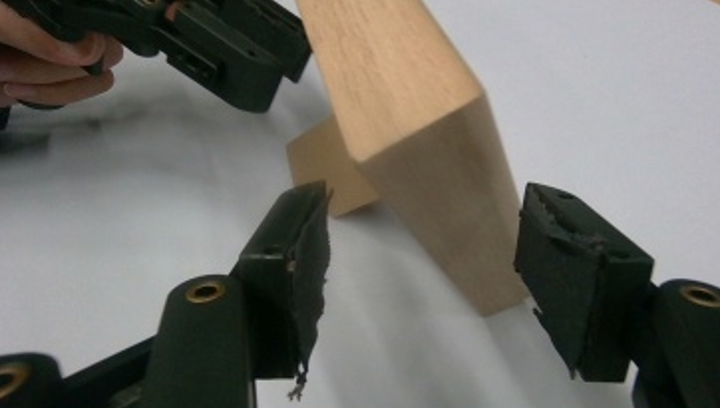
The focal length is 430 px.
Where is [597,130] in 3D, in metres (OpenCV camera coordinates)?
(0.134, -0.041, 0.235)

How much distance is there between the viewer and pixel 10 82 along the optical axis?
0.198 meters

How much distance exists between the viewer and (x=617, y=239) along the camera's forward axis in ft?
0.230

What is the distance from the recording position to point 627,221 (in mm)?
199

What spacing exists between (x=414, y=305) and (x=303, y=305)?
112mm

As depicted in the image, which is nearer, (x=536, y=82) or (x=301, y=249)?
(x=301, y=249)

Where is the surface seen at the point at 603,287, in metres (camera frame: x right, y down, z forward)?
(0.039, 0.013, 0.066)

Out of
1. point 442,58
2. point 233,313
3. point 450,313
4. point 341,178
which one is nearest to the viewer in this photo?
point 233,313

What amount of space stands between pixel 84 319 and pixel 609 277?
0.658ft

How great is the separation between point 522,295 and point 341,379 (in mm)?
77

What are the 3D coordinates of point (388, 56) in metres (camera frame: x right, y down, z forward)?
(0.006, -0.032, 0.093)

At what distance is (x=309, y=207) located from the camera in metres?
0.087

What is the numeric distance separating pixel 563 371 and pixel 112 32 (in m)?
0.200

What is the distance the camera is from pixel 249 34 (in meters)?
0.178

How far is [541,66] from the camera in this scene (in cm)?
27.2

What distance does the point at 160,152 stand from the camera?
9.64 inches

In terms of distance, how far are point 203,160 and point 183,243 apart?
53 mm

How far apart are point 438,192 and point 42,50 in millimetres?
156

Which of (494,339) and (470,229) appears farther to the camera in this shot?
(494,339)

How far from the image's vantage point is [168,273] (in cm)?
19.8

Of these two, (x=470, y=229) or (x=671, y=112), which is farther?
(x=671, y=112)

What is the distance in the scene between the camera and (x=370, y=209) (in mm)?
212

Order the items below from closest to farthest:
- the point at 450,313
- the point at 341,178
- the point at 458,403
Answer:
the point at 458,403 < the point at 450,313 < the point at 341,178
